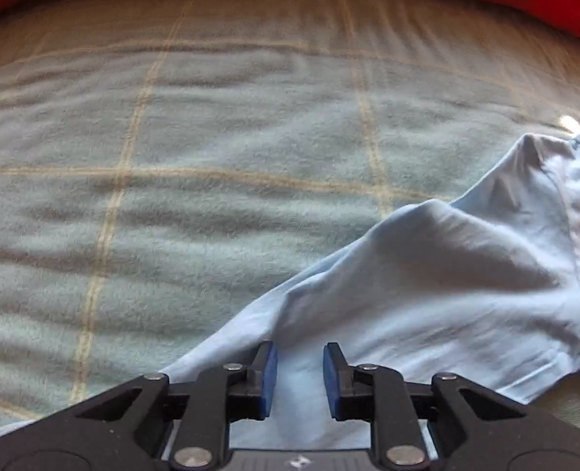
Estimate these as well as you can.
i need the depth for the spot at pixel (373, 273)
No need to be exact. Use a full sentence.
The distance from the camera to the spot at pixel (373, 273) comes out to 18 centimeters.
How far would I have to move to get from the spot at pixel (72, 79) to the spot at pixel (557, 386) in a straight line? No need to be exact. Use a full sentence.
Going straight from the spot at pixel (72, 79) to the spot at pixel (557, 386) covers 42 centimeters.
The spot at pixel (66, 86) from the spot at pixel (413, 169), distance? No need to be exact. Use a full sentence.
The direct distance between the spot at pixel (66, 86) and the spot at pixel (413, 169) works out to 28 centimeters.
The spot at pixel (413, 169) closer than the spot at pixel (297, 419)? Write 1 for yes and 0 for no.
0
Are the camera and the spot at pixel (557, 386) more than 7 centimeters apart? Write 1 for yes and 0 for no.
1
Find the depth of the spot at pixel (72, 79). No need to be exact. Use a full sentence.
The z-distance from the camera to the spot at pixel (72, 79) is 25 centimeters.
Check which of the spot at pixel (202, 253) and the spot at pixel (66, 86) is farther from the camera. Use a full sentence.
Between the spot at pixel (202, 253) and the spot at pixel (66, 86), the object deeper in the scene is the spot at pixel (66, 86).
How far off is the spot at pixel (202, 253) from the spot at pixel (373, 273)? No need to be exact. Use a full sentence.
Taking depth into account, the spot at pixel (373, 273) and the spot at pixel (202, 253) are 9 centimeters apart.
